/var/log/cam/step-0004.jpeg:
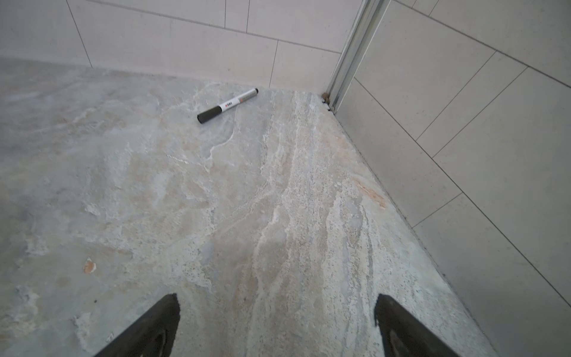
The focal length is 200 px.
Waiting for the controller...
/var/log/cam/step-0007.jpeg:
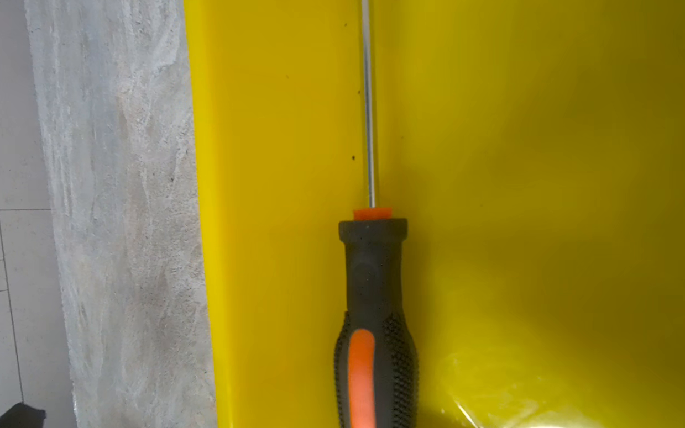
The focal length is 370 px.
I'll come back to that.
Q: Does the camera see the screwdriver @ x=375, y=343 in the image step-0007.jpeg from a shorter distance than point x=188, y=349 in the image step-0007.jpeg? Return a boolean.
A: True
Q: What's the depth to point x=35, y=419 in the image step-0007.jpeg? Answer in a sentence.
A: I'd estimate 6.7 in.
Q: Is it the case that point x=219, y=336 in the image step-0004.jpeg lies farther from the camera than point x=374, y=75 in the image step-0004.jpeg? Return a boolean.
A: False
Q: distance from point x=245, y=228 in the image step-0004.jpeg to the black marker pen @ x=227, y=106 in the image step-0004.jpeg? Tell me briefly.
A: Just about 8.9 in.
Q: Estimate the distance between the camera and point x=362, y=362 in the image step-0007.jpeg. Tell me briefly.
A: Roughly 4.8 in.
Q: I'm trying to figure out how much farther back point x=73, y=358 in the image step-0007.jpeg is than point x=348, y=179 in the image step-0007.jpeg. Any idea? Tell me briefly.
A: Around 12.5 in deeper.
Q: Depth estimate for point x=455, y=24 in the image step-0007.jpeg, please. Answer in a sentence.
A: It's 5.3 in away.
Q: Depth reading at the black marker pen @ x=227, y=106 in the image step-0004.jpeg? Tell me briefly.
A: Approximately 13.6 in.
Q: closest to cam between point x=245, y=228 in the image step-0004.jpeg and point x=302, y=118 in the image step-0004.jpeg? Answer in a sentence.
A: I'd say point x=245, y=228 in the image step-0004.jpeg.
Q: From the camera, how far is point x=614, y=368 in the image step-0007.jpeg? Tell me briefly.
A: Close to 4.6 in.
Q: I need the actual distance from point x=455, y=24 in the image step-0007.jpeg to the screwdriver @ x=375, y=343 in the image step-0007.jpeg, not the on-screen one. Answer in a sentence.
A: I get 4.0 in.
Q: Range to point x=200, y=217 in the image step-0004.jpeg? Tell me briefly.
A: About 8.1 in.
